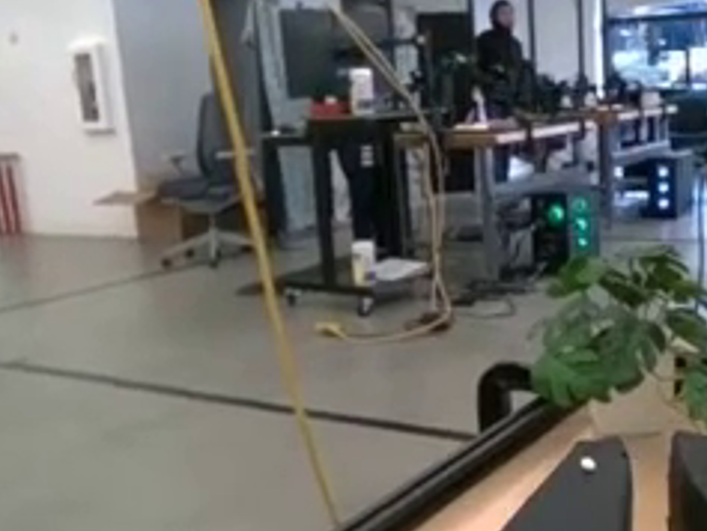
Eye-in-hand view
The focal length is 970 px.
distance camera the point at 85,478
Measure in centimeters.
287 centimeters

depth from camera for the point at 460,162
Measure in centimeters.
468 centimeters

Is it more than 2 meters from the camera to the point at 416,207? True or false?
True

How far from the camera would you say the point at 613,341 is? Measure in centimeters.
66 centimeters

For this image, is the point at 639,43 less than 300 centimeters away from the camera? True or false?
False

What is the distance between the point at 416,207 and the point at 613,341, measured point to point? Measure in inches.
163 inches

